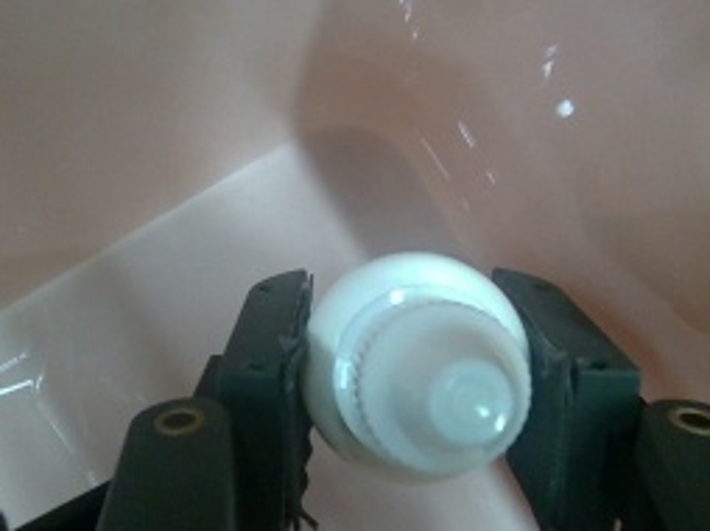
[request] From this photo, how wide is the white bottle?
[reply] 2.9 cm
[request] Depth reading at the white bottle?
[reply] 7.4 cm
